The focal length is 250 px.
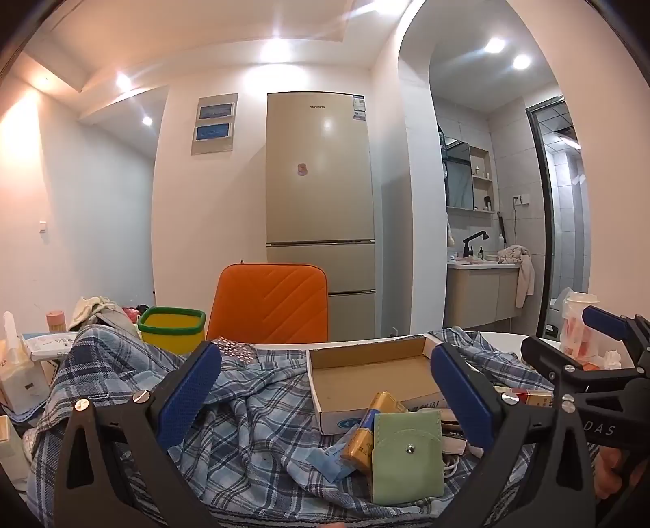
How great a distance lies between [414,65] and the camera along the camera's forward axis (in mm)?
1165

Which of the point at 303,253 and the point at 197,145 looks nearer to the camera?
the point at 303,253

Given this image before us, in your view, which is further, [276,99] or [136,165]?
[136,165]

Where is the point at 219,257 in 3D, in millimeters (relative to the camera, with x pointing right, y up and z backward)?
(-707, 91, -1593)

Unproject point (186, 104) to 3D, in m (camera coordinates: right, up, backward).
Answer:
(-1.085, 1.314, -1.421)

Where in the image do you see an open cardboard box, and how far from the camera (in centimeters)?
(366, 374), 40.8 centimeters

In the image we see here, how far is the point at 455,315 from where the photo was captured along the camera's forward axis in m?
1.453

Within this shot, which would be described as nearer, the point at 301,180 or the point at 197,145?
the point at 301,180

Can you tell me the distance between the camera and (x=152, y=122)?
187.8cm

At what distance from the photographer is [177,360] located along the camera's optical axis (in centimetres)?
29.5

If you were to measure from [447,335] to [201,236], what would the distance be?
1.581m

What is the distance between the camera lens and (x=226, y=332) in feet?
2.202

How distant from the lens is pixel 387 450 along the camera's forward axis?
0.182m

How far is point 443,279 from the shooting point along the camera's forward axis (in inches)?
53.78

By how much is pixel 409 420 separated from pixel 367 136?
4.203 feet

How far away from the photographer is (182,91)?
1397 mm

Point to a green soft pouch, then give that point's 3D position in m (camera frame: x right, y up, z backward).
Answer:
(406,455), at (0.077, -0.171, -0.176)

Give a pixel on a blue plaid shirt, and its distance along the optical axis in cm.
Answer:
[244,406], 28.4 cm

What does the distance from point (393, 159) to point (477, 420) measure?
1659mm

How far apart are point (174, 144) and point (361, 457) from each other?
6.727ft
